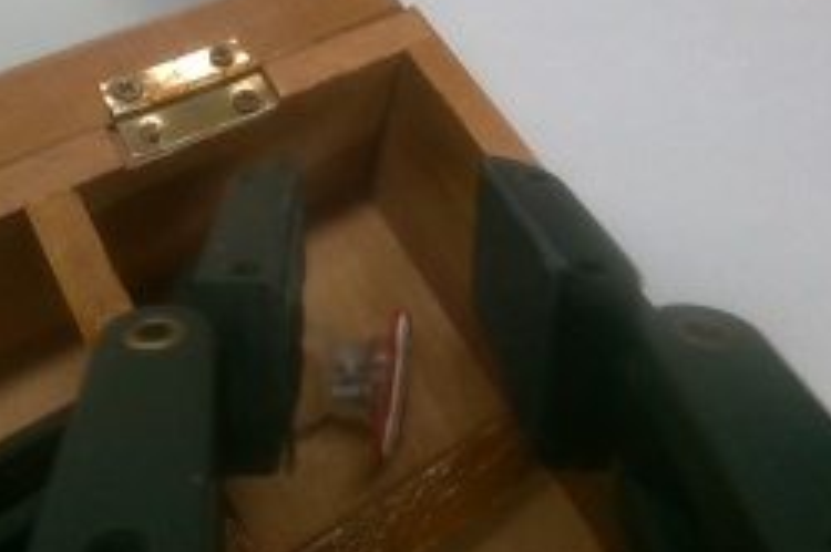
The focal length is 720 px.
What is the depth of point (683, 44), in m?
0.196
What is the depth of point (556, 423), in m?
0.075
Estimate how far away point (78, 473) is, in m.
0.053
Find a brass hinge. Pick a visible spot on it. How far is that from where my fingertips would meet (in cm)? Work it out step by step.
Where the fingertips would meet: at (381, 221), depth ≈ 11.4 cm
Brass hinge: at (184, 98), depth ≈ 11.2 cm
Forward = object depth - fingertip depth = 11.2 - 11.4 = -0.2 cm
Right of the fingertips ≈ -3.1 cm
Down from the fingertips ≈ -1.9 cm
Total distance = √(forward² + right² + down²) = √((-0.2)² + (-3.1)² + (-1.9)²) = 3.6 cm
